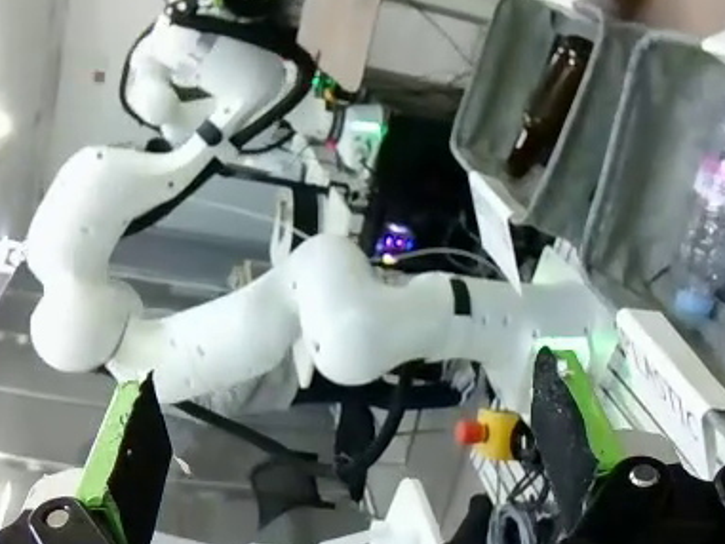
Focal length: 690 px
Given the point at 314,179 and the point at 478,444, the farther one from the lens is the point at 314,179.
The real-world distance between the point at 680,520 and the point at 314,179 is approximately 6.8 feet.
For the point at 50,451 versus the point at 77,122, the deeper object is the point at 77,122.
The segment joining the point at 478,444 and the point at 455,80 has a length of 4.3 feet.
